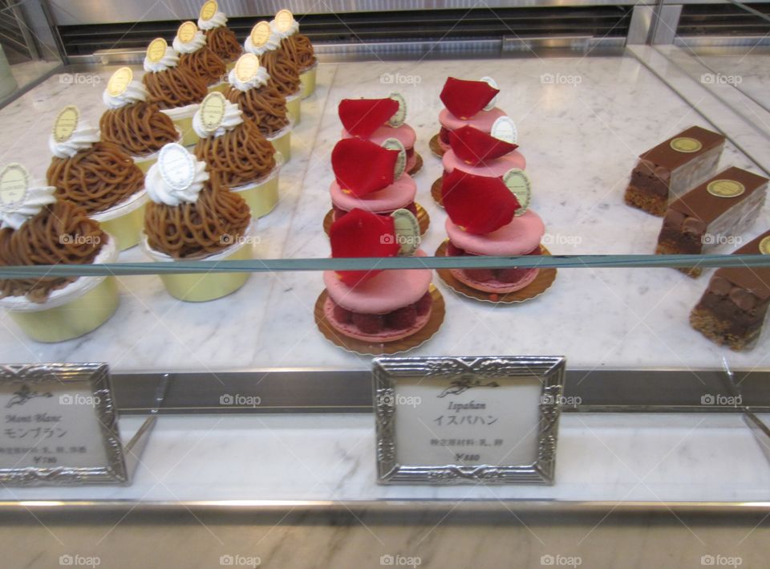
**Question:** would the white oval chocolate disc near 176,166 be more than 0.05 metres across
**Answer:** nope

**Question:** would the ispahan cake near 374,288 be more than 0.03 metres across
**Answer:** yep

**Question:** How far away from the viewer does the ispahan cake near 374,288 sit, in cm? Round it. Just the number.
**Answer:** 54

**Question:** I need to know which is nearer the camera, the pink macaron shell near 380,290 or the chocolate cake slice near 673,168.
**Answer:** pink macaron shell

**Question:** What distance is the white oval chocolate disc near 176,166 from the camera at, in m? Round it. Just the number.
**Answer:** 0.59

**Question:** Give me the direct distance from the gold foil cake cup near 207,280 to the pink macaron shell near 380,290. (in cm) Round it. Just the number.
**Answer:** 13

